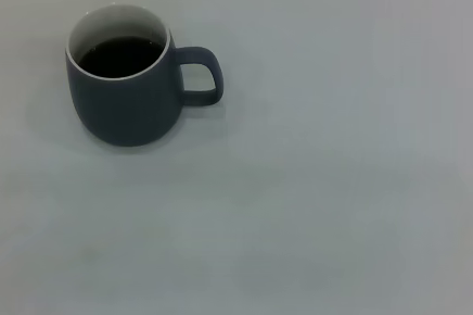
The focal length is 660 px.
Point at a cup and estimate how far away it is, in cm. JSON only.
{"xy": [126, 101], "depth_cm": 51.6}
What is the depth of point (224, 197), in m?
0.55
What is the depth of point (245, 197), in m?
0.55
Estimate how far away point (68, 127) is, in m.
0.59
